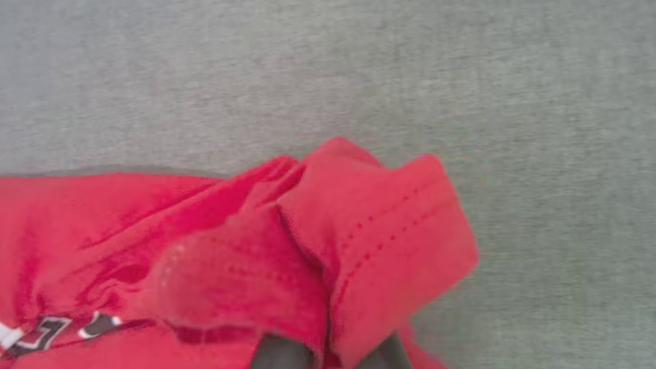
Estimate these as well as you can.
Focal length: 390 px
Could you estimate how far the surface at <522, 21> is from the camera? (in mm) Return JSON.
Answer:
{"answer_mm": 148}
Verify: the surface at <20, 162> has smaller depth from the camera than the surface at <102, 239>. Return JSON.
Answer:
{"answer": false}
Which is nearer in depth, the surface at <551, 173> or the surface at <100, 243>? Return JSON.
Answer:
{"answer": "surface at <551, 173>"}
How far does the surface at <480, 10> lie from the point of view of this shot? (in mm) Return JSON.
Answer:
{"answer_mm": 151}
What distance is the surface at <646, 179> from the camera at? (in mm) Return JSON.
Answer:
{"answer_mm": 136}
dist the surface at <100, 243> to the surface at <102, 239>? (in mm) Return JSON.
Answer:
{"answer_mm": 2}
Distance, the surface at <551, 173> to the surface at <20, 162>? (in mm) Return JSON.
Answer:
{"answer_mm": 250}
